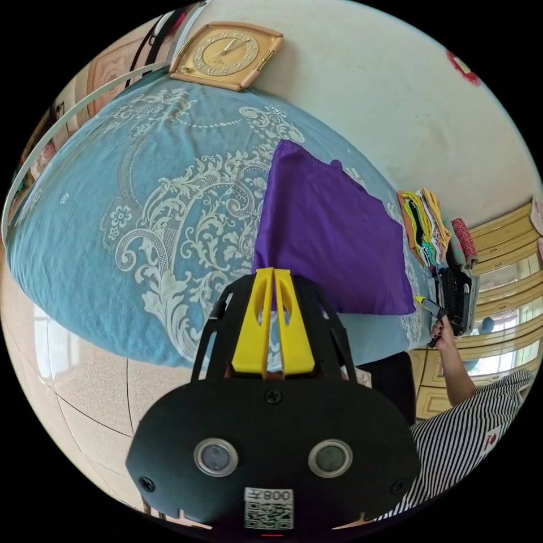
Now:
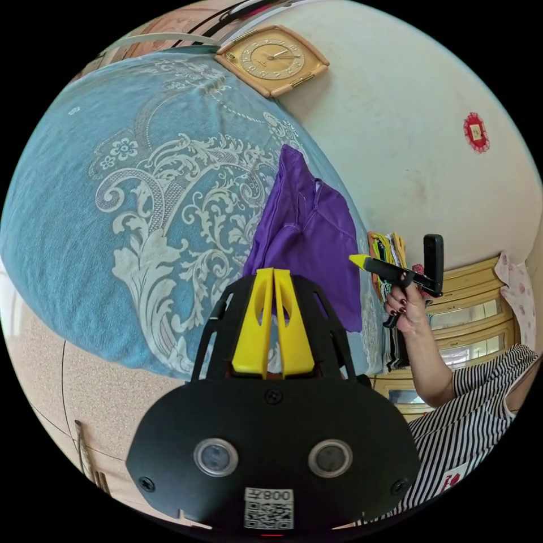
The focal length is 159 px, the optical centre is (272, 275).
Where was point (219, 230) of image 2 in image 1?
[214, 253]
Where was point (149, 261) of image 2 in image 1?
[166, 295]
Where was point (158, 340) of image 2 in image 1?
[183, 347]
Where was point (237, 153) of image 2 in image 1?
[218, 170]
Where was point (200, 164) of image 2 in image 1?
[185, 200]
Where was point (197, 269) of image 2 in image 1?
[202, 291]
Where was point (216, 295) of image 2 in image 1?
hidden
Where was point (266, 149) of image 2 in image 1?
[249, 148]
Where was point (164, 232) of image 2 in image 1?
[171, 271]
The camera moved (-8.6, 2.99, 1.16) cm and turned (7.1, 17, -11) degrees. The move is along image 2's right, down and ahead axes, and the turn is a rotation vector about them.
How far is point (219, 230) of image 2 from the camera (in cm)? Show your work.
In image 1: (214, 253)
Lens distortion: small
Without the rotation = (214, 253) rotated by (-7.1, -17, 11) degrees = (158, 254)
Disparity in x = 158 - 219 = -61 px
Pixels from centre = 158 - 272 = -114 px
Depth = (focal length × move right - pixels from centre × move ahead) / disparity = (159 × (-8.6) - (-114) × 1.16) / (-61) = (-1367.4 - (-132.24)) / (-61) = -1235.16 / (-61) = 20.2 cm
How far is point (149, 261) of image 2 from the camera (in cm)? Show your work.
In image 1: (166, 295)
Lens distortion: too large to triangulate
Estimated depth ≈ 13.1 cm
